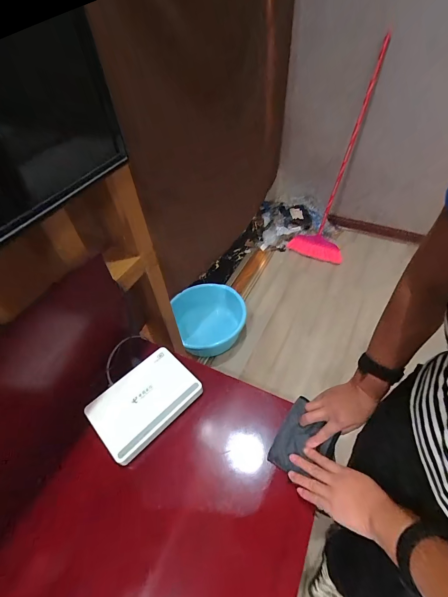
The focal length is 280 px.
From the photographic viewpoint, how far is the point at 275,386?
126.5 cm

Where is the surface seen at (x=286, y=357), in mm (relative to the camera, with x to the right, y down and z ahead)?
(299, 283, 1345)

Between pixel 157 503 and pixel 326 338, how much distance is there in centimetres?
109.1

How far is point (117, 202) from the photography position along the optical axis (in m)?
0.609

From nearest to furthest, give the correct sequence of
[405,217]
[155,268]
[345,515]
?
1. [345,515]
2. [155,268]
3. [405,217]

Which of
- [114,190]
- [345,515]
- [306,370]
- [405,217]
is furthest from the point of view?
[405,217]

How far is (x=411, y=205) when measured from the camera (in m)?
1.656

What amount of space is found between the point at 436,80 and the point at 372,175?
17.70 inches

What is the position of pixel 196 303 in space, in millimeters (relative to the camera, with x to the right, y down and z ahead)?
(-143, 23, 1448)

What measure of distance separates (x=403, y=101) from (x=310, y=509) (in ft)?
5.587

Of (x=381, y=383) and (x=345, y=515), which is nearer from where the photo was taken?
(x=345, y=515)

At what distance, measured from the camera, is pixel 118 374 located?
616 mm

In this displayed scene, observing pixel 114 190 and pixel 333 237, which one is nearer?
pixel 114 190

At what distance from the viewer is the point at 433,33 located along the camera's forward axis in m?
1.191

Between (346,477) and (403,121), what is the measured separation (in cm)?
165.4

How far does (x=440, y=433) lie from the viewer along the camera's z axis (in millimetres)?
310

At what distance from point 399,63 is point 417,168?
52.6cm

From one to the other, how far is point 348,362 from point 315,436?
0.904 meters

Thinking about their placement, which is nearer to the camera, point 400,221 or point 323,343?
point 323,343

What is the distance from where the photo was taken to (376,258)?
1.632 m

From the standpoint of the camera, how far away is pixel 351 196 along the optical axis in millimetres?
1616

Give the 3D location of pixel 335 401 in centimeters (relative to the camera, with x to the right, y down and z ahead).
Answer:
(20.0, 18.4, 50.2)

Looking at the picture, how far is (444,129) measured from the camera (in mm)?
1447
